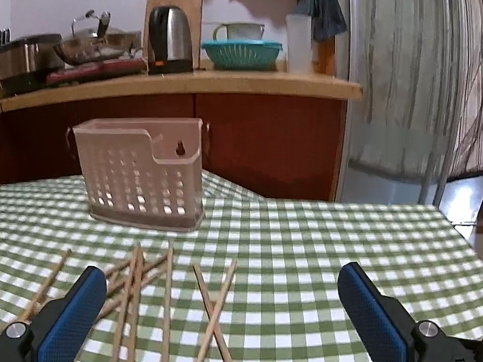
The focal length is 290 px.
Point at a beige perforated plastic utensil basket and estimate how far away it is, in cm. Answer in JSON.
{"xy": [141, 168], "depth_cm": 36.4}
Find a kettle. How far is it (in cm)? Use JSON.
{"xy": [170, 41], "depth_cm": 77.5}
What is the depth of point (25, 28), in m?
1.161
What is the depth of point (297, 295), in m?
0.284
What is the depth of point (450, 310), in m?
0.228
